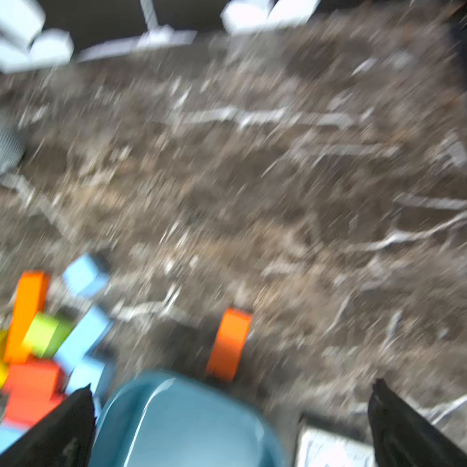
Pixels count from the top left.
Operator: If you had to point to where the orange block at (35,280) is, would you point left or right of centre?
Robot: Left.
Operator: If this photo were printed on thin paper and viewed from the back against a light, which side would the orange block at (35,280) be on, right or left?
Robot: Right.
